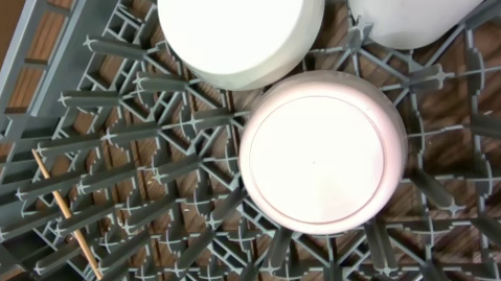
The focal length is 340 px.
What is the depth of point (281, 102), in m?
0.210
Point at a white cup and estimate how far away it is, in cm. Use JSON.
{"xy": [242, 28], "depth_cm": 21.8}
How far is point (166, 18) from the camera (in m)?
0.234
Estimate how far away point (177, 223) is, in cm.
35.7
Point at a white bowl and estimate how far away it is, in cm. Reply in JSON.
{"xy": [322, 166], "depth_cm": 20.9}
